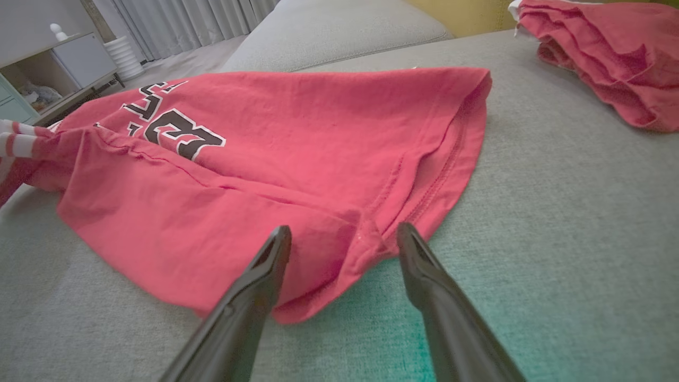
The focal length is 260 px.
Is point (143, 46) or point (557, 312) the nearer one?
point (557, 312)

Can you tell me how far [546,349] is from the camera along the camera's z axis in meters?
0.097

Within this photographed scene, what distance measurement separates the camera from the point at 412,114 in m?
0.181

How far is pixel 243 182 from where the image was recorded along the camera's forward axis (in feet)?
0.472

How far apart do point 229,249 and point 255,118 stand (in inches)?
5.13

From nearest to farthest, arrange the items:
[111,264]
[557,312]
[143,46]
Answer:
[557,312]
[111,264]
[143,46]

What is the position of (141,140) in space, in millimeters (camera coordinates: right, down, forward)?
(-148, -54, 191)

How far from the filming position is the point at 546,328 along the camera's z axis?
0.101 metres

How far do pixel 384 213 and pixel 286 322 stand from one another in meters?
0.071

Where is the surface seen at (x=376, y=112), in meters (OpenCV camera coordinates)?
(0.026, -0.072, 0.188)

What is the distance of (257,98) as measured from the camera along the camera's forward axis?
20.9 cm

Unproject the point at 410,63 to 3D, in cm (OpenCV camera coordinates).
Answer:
(7.6, -16.0, 28.0)

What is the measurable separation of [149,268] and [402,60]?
1.017ft

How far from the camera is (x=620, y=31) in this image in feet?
0.535

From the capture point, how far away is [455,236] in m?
0.130

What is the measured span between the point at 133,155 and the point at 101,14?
3.612 m

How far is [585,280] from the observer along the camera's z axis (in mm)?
107

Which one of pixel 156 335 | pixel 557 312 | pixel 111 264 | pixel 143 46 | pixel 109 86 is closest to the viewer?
pixel 557 312

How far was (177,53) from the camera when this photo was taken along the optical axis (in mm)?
3136

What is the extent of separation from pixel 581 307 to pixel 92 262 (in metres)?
0.267

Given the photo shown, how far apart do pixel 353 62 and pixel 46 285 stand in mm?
360

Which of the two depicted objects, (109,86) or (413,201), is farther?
(109,86)

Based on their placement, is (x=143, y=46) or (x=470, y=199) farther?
(x=143, y=46)
